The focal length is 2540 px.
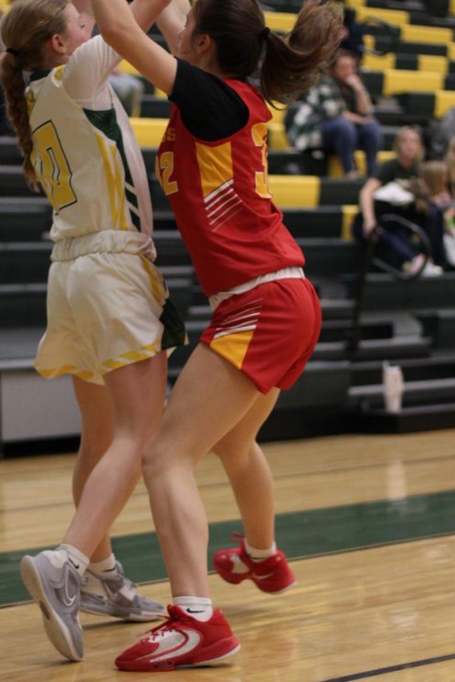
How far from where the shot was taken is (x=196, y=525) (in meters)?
5.30

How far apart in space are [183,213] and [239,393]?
0.40m

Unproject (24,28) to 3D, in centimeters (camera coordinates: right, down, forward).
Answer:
(-44, -68, 554)

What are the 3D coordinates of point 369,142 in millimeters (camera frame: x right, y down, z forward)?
(919, -1283, 16446)

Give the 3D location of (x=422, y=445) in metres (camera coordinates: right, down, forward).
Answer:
(0.93, 0.50, 12.08)

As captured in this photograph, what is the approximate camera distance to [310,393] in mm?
12451

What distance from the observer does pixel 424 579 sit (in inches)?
265

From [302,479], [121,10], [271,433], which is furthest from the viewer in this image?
[271,433]

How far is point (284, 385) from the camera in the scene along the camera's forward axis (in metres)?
5.47

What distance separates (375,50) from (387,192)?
7784 mm

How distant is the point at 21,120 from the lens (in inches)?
226

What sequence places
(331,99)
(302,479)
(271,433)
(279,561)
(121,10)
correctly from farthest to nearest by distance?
(331,99) → (271,433) → (302,479) → (279,561) → (121,10)

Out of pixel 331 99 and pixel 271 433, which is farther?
pixel 331 99

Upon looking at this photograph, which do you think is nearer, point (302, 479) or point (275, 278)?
point (275, 278)

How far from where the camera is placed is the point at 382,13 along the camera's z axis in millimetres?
24599

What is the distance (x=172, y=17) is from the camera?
230 inches

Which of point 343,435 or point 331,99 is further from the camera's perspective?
point 331,99

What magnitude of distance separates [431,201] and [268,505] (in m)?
9.15

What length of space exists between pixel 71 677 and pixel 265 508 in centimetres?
99

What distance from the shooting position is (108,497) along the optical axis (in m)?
5.46

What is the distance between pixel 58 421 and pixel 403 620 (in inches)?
229

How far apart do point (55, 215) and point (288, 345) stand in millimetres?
731

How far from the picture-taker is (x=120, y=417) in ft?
18.3
